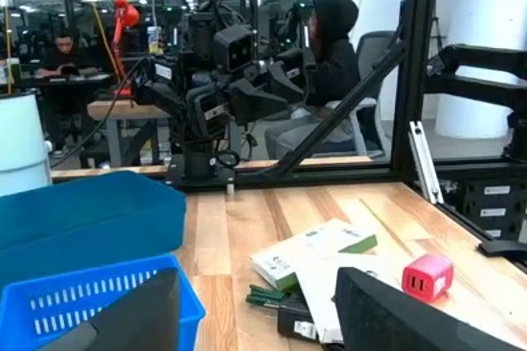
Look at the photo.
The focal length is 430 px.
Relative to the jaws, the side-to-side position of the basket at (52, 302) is 16.6 cm left.
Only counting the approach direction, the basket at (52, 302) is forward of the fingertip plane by 24.4 cm.
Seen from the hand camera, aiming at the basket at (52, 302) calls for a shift down.
